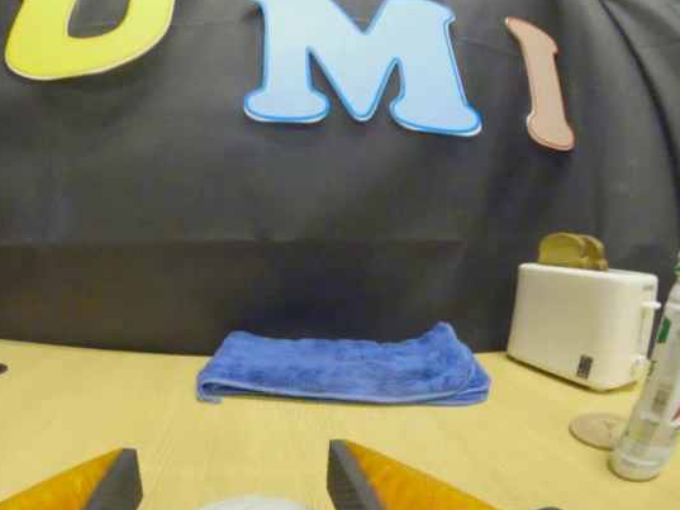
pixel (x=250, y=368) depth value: 45 centimeters
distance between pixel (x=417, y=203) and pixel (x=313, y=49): 31 centimeters
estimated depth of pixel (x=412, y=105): 60 centimeters
